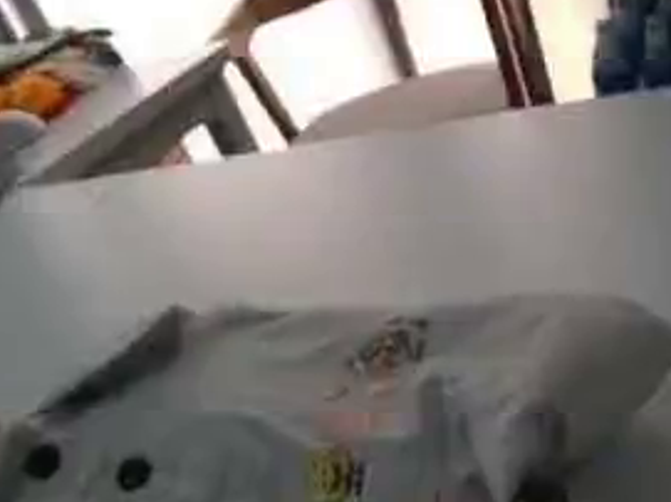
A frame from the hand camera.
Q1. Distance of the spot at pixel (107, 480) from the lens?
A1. Approx. 333 millimeters.

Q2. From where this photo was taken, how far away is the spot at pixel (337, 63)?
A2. Approx. 2233 millimeters.

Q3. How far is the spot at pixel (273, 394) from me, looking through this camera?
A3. Approx. 328 millimeters.

